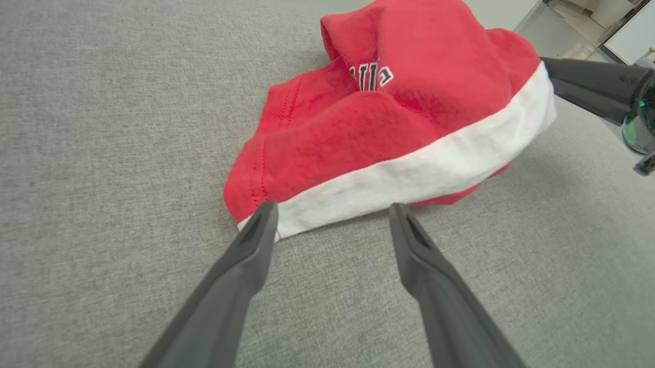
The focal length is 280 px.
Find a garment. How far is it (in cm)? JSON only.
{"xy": [387, 113], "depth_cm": 12.2}
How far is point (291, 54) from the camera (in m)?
0.229
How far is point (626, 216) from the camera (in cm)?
29.2
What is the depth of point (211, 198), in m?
0.139
